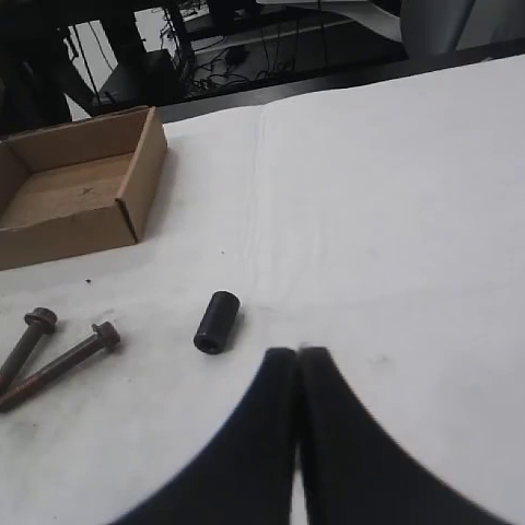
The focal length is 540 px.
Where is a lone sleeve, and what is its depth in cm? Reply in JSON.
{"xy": [216, 322], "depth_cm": 30.8}
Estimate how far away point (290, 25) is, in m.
2.755
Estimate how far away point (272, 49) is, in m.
2.563
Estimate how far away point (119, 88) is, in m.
1.703
